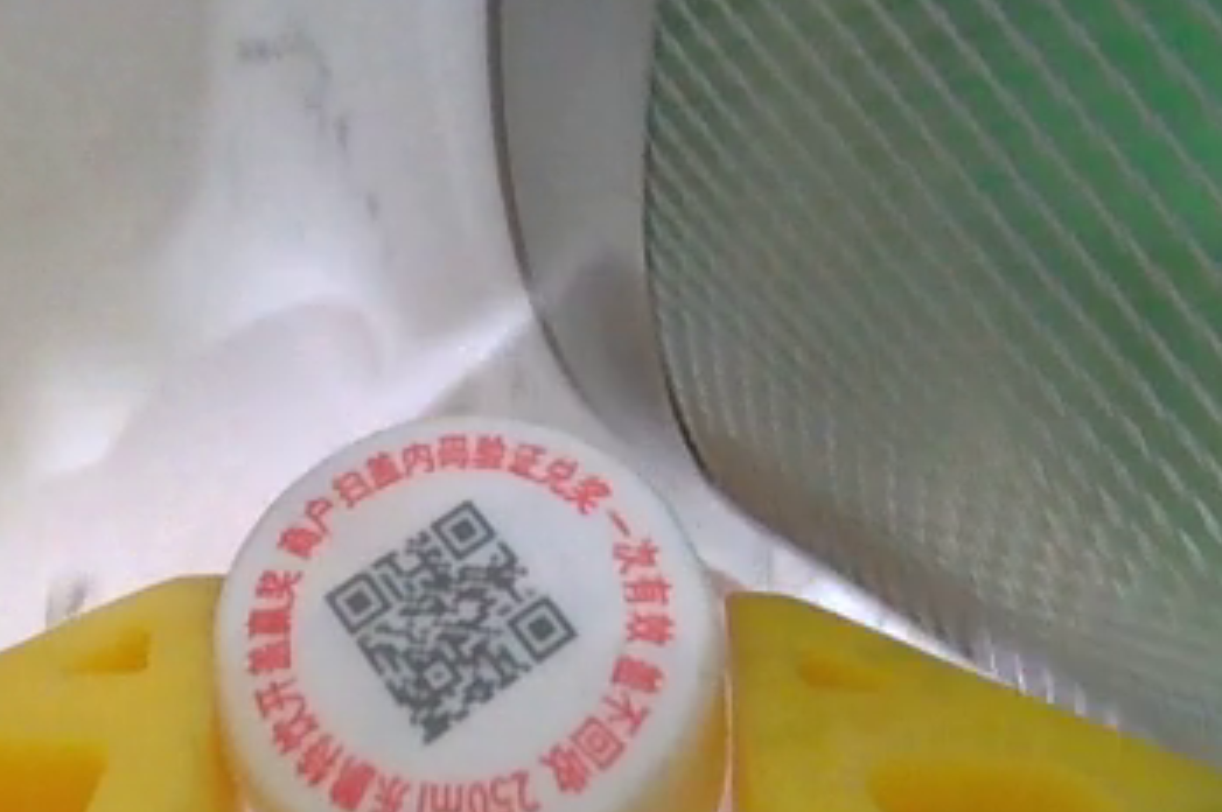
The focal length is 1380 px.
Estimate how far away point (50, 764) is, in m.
0.071
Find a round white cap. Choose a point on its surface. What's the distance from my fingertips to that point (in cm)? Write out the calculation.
Where the fingertips would meet: pixel (482, 670), depth ≈ 9.5 cm
Round white cap: pixel (467, 624), depth ≈ 7.8 cm
Forward = object depth - fingertip depth = 7.8 - 9.5 = -1.7 cm
Right of the fingertips ≈ -0.1 cm
Down from the fingertips ≈ -0.8 cm
Distance = sqrt(forward^2 + right^2 + down^2) = sqrt((-1.7)^2 + (-0.1)^2 + (-0.8)^2) = 1.9 cm
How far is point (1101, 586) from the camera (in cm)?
10.2
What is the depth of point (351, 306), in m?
0.123
